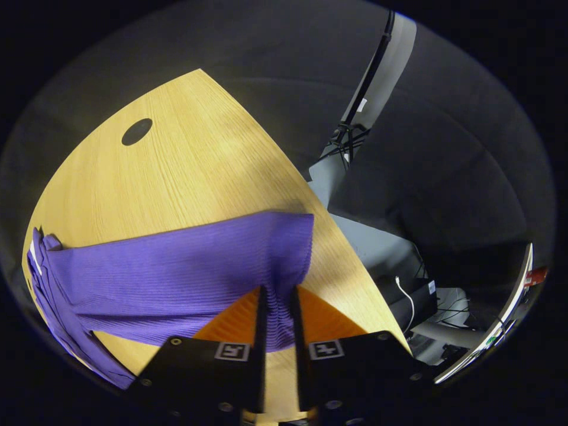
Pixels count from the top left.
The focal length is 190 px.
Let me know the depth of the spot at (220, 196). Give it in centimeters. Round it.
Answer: 15 centimeters.
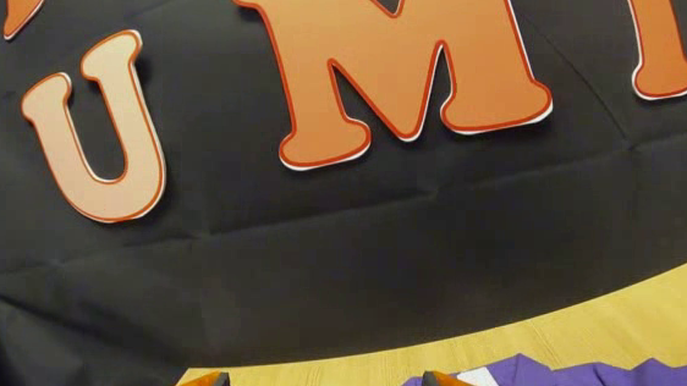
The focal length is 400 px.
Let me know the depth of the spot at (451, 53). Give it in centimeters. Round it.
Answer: 47 centimeters.
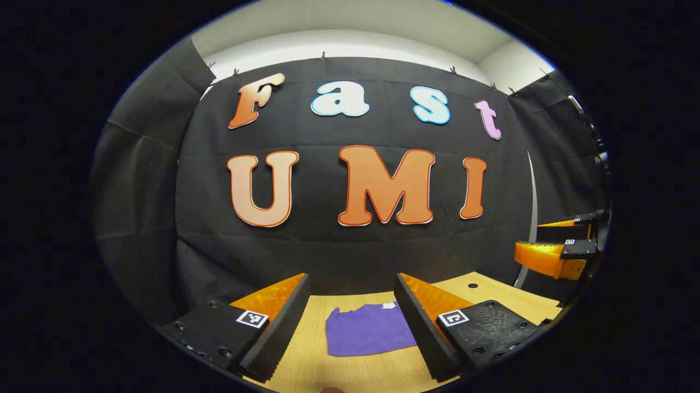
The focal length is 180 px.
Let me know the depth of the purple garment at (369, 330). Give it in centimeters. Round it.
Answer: 44 centimeters.
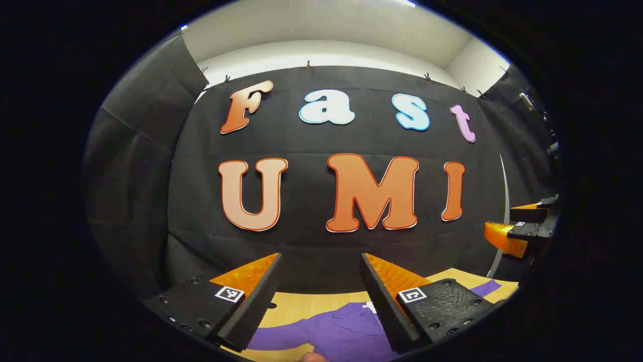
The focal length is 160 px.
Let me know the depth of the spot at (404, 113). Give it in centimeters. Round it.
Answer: 64 centimeters.
